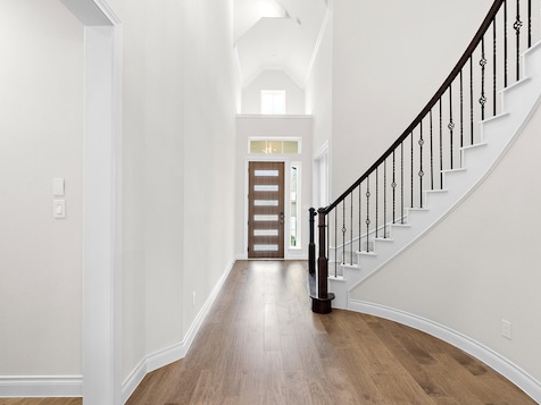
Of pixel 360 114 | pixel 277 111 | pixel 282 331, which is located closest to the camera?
pixel 282 331

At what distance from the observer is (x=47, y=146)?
202cm

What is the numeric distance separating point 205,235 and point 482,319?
8.45 feet

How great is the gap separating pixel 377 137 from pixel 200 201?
2.56m

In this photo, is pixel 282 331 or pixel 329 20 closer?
pixel 282 331

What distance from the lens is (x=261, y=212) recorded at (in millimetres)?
7156

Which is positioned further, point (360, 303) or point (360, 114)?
point (360, 114)

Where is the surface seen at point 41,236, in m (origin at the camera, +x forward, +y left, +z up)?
(2.04, 1.35, -0.20)

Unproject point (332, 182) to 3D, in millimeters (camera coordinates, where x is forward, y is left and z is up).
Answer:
(4816, -880, 290)

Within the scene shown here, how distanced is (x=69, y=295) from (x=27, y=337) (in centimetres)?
35

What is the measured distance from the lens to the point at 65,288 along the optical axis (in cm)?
203

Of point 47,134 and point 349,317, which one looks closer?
point 47,134

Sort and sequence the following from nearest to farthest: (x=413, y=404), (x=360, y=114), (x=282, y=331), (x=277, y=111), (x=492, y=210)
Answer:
(x=413, y=404), (x=492, y=210), (x=282, y=331), (x=360, y=114), (x=277, y=111)

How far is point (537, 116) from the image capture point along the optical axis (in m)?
1.97

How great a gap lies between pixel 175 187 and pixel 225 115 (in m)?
3.23

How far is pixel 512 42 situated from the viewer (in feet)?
11.7

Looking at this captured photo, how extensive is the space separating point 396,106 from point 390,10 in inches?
49.3

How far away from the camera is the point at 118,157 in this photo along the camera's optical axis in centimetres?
188

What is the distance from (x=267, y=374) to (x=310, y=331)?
34.1 inches

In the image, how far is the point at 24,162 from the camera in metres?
2.03

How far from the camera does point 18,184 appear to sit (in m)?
2.03

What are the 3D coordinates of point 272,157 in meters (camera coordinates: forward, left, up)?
(7.14, -0.04, 0.95)

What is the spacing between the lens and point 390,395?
2.03 meters
